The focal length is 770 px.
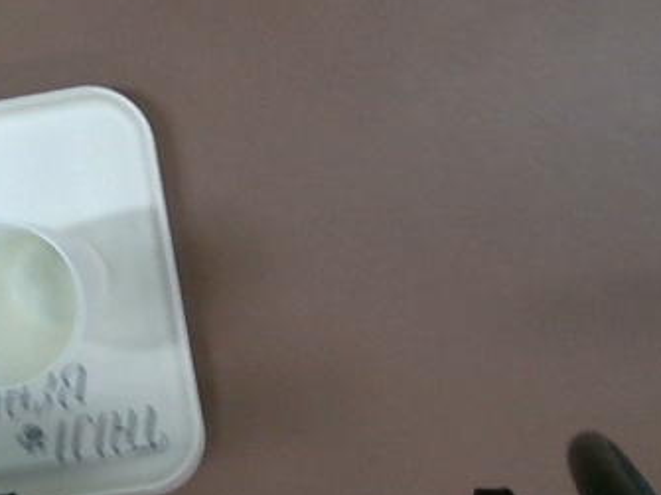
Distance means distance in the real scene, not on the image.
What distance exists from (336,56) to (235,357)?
17.2cm

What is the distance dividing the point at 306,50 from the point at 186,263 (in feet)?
0.43

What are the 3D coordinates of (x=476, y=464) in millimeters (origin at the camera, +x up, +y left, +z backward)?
(-119, -79, -425)

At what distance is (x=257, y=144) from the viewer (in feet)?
1.34

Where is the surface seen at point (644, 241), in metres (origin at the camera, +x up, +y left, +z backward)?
(0.003, -0.168, -0.417)

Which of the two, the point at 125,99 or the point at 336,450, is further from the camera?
the point at 336,450

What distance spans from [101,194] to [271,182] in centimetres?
9.1

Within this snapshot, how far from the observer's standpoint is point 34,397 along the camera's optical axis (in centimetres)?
41.4

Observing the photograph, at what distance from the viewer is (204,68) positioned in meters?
0.40

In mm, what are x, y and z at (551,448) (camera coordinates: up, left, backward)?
(-110, -120, -425)

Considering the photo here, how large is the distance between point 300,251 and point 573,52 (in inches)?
7.07

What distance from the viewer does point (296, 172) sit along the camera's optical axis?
409 mm

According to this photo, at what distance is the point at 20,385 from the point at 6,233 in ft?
0.27

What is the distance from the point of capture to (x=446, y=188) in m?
0.41

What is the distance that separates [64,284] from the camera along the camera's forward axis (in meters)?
0.41

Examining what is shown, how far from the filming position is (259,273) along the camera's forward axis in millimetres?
413

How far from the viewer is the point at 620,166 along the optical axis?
41.3 cm

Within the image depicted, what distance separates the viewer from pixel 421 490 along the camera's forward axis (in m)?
0.42

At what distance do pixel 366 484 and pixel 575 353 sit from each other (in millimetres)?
134

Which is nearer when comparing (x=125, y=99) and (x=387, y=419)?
(x=125, y=99)
